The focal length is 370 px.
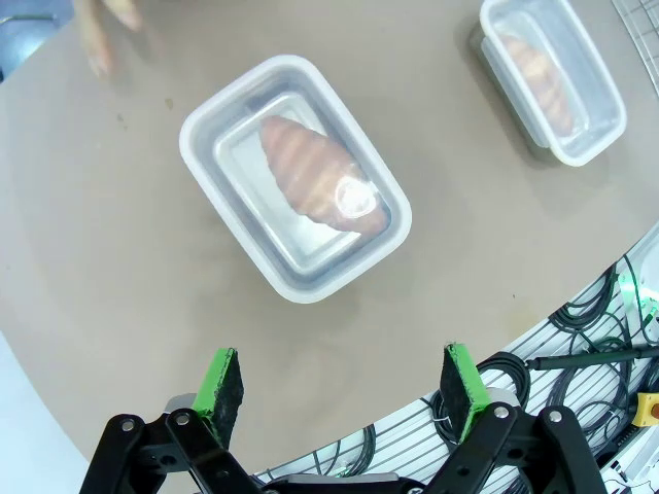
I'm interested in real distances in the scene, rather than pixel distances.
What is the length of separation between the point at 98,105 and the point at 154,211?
0.462ft

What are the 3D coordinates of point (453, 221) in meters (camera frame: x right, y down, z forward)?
(0.128, -0.031, 0.369)

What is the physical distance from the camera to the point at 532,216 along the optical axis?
37.3 cm

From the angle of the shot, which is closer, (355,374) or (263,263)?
(263,263)

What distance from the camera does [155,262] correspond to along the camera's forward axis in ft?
1.176

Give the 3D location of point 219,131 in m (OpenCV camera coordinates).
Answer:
(-0.106, -0.118, 0.341)

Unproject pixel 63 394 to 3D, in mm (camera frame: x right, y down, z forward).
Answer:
(-347, 186, 375)

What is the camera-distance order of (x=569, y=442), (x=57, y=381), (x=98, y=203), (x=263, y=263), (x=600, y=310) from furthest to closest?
(x=600, y=310), (x=57, y=381), (x=98, y=203), (x=263, y=263), (x=569, y=442)

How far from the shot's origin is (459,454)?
77mm

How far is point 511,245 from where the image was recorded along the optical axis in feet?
1.233

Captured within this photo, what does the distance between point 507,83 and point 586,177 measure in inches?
6.39

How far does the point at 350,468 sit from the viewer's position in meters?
0.541

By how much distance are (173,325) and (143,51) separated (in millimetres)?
298

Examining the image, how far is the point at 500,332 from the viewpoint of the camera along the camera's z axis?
1.278ft

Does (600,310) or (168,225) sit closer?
(168,225)

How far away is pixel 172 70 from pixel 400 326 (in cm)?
35.9

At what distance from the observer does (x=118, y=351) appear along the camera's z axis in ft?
1.214

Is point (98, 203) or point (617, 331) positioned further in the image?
point (617, 331)

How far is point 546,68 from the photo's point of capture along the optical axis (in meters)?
0.302

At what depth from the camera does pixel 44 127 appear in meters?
0.328

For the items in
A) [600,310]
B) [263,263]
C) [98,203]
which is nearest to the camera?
[263,263]

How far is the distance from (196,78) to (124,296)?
0.795ft

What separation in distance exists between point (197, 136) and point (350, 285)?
0.678 feet
